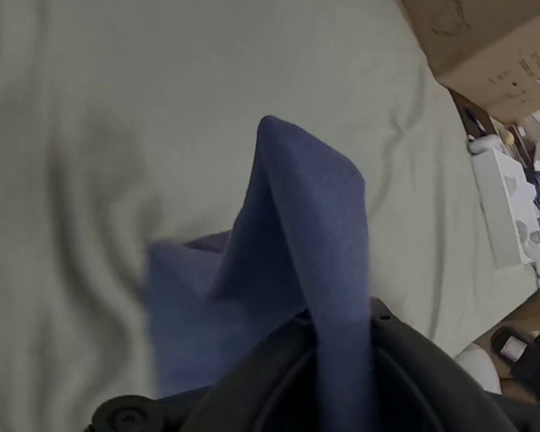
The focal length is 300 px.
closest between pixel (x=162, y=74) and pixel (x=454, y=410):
pixel (x=454, y=410)
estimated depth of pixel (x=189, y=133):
30.3 centimeters
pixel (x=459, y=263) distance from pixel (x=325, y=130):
33.5 centimeters
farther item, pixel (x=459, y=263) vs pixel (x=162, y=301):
pixel (x=459, y=263)
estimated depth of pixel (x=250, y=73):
35.9 centimeters
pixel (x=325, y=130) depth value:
38.9 centimeters
